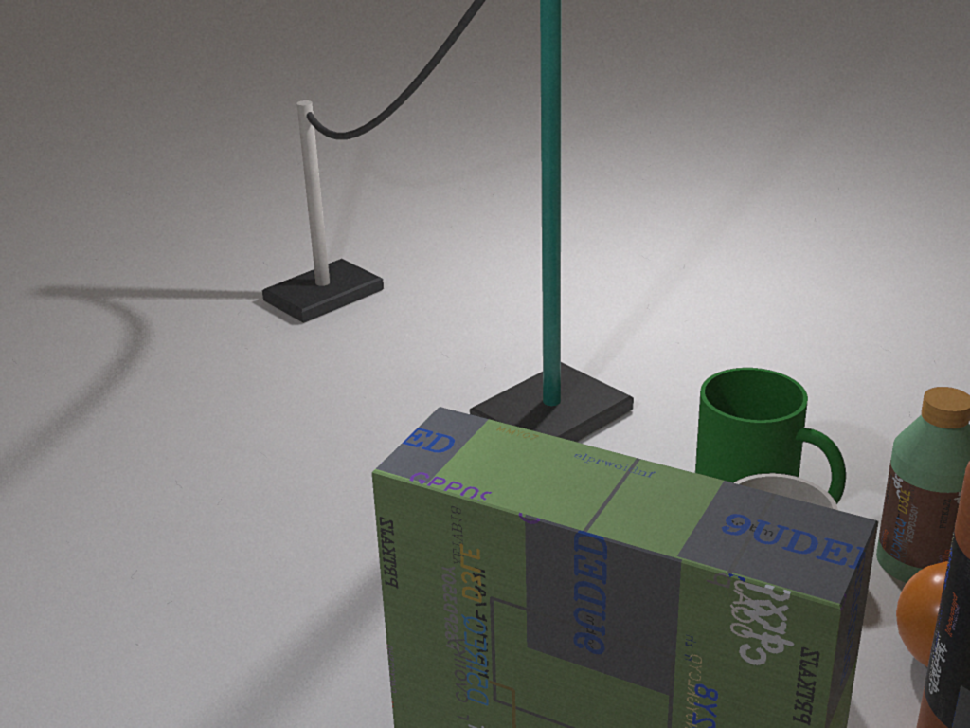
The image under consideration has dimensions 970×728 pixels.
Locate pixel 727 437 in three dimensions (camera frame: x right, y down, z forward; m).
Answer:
(0.165, 0.050, 0.876)

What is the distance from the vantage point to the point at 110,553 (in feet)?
3.018

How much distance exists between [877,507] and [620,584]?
517 millimetres

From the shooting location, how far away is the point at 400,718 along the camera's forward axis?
58.2 cm

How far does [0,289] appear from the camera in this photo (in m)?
1.294

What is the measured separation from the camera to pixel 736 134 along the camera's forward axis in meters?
1.616

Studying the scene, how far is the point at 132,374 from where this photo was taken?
3.735 ft

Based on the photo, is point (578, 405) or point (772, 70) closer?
point (578, 405)

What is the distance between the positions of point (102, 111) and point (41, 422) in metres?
0.807

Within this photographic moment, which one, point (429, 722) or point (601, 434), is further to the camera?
point (601, 434)

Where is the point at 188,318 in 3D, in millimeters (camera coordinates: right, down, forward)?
(-282, -43, 1227)

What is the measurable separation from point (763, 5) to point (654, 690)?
1833 millimetres

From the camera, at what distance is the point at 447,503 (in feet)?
1.655

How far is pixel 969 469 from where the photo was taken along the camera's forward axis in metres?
0.652

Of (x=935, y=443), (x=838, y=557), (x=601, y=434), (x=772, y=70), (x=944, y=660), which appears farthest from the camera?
(x=772, y=70)

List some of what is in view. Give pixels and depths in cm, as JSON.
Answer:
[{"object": "bottle", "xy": [925, 484], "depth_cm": 82.6}]

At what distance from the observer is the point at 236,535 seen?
3.064 ft

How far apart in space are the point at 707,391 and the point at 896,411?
0.228 m
